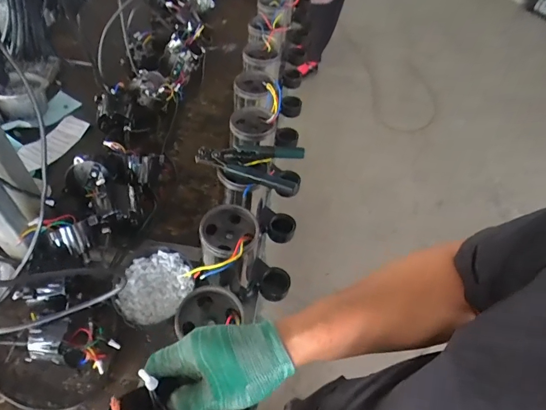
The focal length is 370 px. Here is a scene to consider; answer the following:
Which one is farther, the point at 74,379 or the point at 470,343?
the point at 74,379

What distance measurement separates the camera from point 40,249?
0.616 m

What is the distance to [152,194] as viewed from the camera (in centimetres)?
79.8

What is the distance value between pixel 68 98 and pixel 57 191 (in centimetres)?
36.2

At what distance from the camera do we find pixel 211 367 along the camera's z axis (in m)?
0.323

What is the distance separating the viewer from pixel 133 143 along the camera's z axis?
876 millimetres

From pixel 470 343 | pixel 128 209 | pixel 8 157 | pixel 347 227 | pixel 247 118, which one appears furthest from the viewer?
pixel 347 227

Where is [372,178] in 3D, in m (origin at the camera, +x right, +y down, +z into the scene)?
(0.452, -0.125, 1.770)

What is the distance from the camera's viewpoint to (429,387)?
0.272 meters

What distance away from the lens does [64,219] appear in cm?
64.6

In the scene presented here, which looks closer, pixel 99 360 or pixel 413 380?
pixel 413 380

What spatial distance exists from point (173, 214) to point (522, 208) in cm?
180.3

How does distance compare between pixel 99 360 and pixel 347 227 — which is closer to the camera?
pixel 99 360

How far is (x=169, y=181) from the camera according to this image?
32.61 inches

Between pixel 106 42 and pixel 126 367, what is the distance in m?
0.943

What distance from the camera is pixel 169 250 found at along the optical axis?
2.229 ft

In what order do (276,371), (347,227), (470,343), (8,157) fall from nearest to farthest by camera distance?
(470,343), (276,371), (8,157), (347,227)

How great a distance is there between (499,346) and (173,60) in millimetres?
1004

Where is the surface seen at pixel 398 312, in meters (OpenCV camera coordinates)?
(0.124, 0.106, 0.384)

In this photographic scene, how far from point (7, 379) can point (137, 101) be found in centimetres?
66.0

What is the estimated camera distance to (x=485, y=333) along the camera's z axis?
26.3 centimetres

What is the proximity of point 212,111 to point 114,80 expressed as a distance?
1.241 feet

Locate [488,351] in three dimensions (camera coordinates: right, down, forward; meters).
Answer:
(0.137, 0.093, 0.252)
